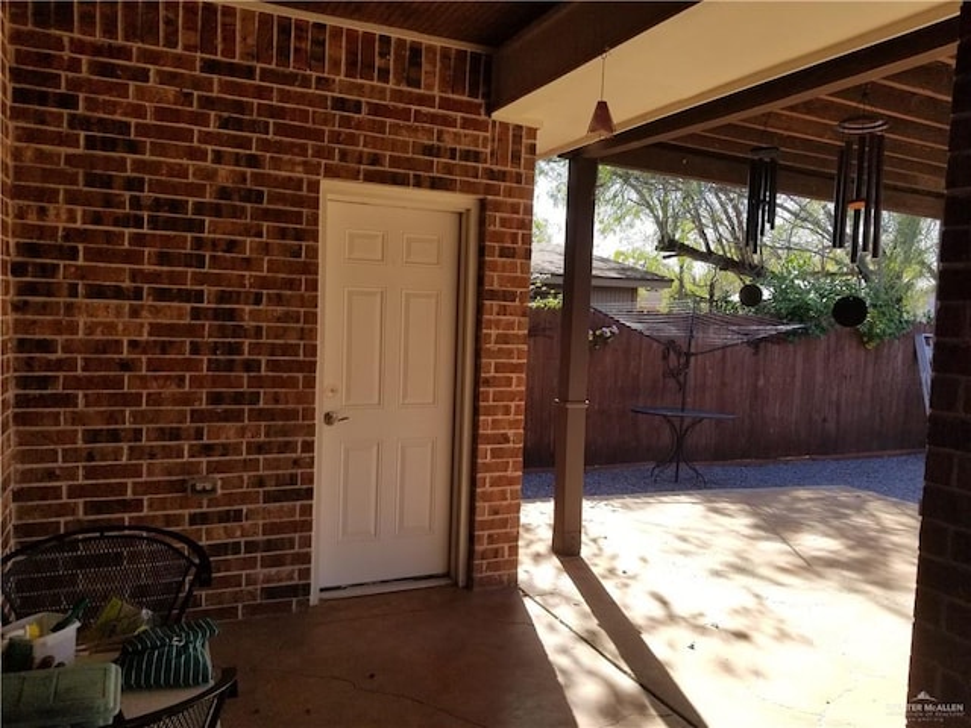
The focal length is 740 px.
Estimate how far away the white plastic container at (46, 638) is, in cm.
167.7
